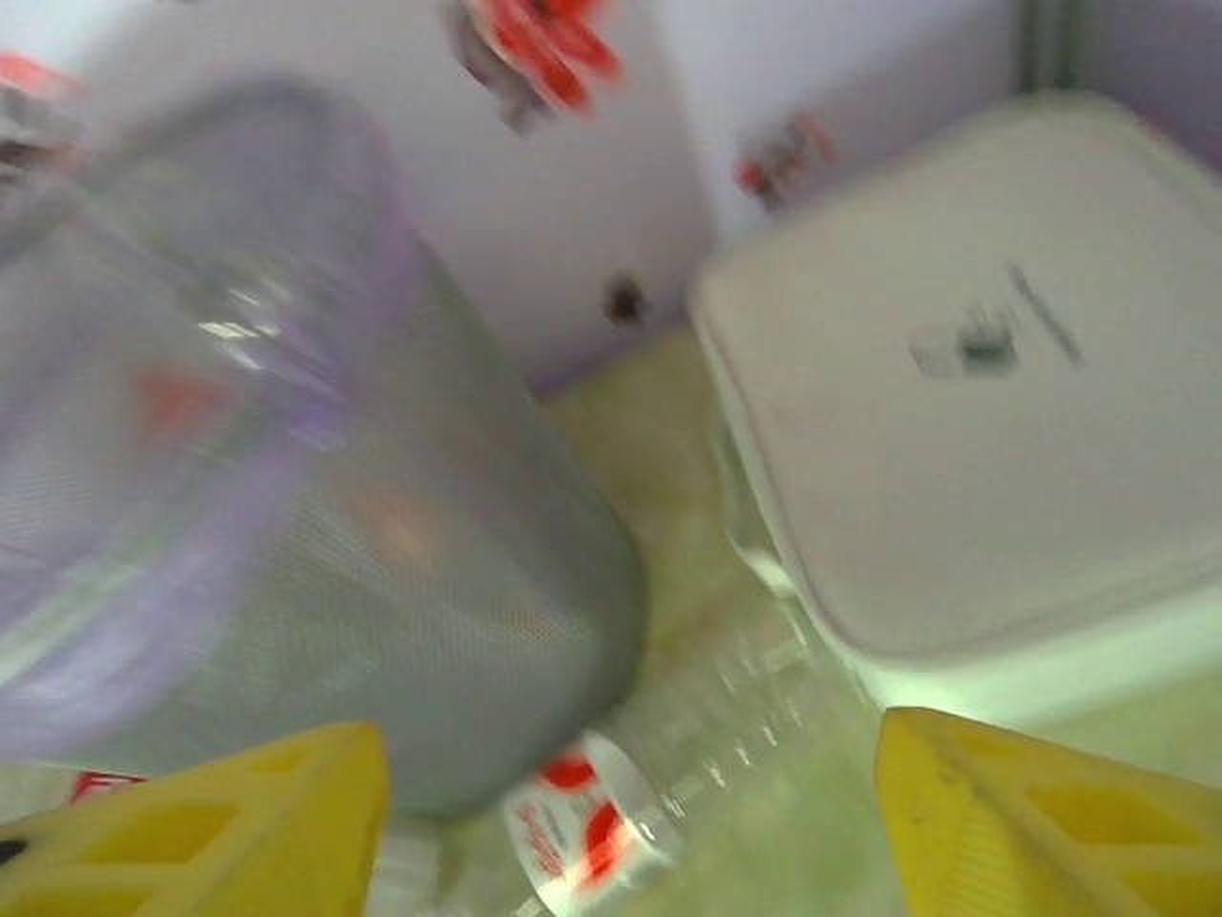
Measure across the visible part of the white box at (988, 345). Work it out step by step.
Actual size ~ 27.3 cm
Opposite edges: (923, 150), (1105, 696)
Size in the image = sqrt((1105 - 923)**2 + (696 - 150)**2) = 576 px
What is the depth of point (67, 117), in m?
0.353
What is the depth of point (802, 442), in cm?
32.6
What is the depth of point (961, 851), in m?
0.072
